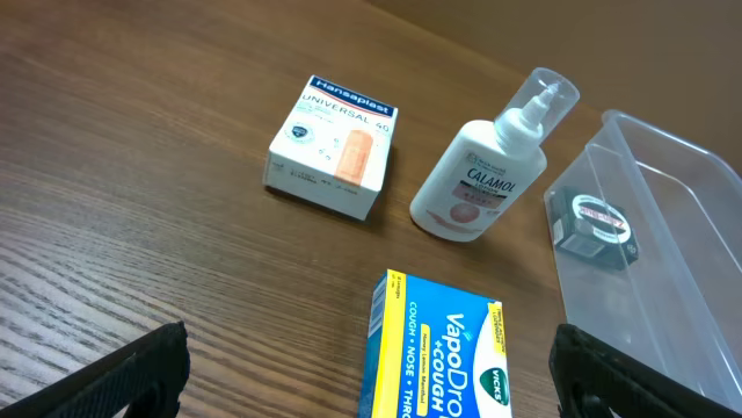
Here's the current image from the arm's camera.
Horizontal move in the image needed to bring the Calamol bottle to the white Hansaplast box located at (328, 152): left.
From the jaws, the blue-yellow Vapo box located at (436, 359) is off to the right as seen in the photo.
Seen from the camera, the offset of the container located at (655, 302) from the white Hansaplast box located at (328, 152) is 20 cm right, 9 cm down and 4 cm back.
